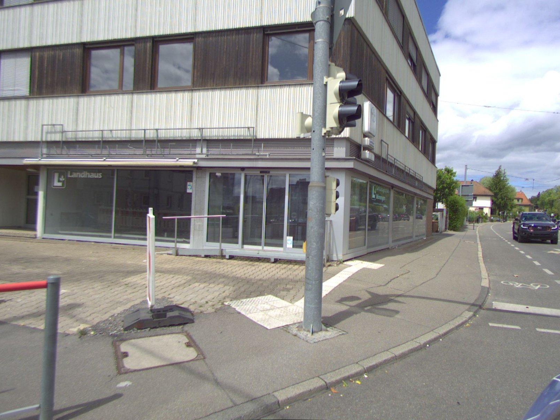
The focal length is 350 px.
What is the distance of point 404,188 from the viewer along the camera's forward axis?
1492 centimetres

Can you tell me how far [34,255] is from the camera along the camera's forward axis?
822 centimetres

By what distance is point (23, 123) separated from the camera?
37.9ft

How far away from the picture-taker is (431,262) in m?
9.74

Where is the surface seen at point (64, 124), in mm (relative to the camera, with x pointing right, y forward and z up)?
(-6817, 11096, 2605)

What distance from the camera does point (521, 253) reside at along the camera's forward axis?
43.5 feet

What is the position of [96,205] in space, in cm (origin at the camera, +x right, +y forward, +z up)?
(-710, 1356, 18)

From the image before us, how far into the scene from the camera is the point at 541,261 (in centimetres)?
1108

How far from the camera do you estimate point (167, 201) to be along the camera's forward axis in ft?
59.4

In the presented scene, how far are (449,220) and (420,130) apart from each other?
14.4m

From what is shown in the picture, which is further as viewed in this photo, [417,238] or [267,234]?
[417,238]

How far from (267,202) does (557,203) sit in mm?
83478

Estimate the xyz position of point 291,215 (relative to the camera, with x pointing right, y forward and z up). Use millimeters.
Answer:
(732, 21747, -340)

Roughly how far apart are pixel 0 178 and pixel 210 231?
346 inches

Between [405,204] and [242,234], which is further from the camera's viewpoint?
[405,204]

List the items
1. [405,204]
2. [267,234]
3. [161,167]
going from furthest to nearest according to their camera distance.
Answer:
[405,204]
[161,167]
[267,234]

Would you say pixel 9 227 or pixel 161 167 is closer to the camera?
pixel 161 167

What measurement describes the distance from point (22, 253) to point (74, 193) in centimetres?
469

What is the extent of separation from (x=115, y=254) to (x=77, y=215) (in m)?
5.27

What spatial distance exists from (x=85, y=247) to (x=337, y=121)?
8.35 meters

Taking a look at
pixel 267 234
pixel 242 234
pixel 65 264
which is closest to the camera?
pixel 65 264

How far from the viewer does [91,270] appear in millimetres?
6748

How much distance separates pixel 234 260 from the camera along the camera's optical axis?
833 cm
